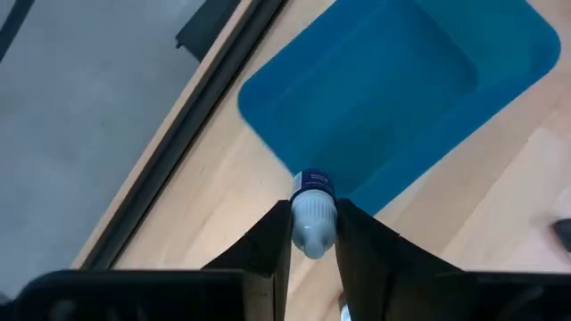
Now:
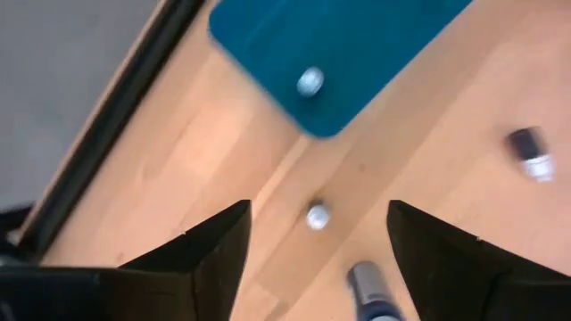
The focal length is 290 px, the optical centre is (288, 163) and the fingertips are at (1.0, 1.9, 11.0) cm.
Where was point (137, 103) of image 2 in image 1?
[158, 195]
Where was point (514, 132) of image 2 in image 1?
[557, 222]
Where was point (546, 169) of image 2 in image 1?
out of view
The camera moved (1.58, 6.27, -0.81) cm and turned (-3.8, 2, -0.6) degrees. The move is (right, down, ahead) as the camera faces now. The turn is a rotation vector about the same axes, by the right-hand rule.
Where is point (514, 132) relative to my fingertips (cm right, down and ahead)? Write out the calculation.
Match in image 1: (557, 222)
Lens distortion: small
Corrected for the turn = (557, 222) rotated by (3.8, -2, 0.6) degrees = (535, 203)
Shift in y = 203 - 132 = 71 px
Pixels from centre = 203 - 163 = 40 px
Depth = (focal length * move down - pixels from centre * move ahead) / shift = (290 * 6.27 - 40 * (-0.81)) / 71 = (1818.3 - (-32.4)) / 71 = 1850.7 / 71 = 26.1 cm
Right of the camera ≈ 20.7 cm
Down from the camera ≈ -2.9 cm
From the fingertips = (right, down, depth) - fingertips = (20.7, -2.9, 26.1) - (1.0, 1.9, 11.0) = (19.7, -4.8, 15.1) cm
Between the fingers? no
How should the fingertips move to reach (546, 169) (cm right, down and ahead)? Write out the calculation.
Match in image 1: out of view, so can't triangulate
Depth by eye ≈ 25.9 cm
Right of the camera ≈ 23.4 cm
Down from the camera ≈ 0.6 cm
From the fingertips = (right, down, depth) - fingertips = (23.4, 0.6, 25.9) - (1.0, 1.9, 11.0) = (22.4, -1.3, 14.9) cm
Between the fingers? no
